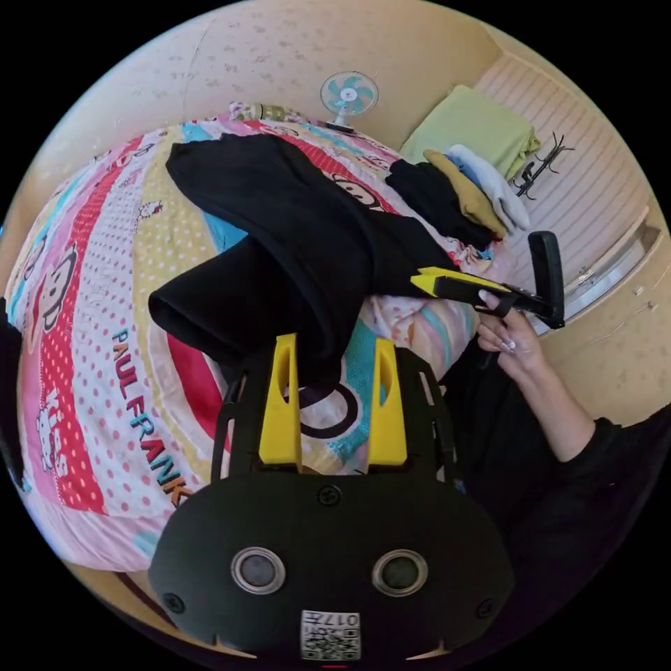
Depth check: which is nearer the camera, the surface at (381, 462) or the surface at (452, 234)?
The surface at (381, 462).
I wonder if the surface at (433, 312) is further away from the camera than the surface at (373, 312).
Yes.
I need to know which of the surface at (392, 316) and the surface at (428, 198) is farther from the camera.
The surface at (428, 198).
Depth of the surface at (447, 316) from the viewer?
310 millimetres.
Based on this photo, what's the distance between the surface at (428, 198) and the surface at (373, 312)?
491 millimetres.
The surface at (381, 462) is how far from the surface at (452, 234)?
624 millimetres.
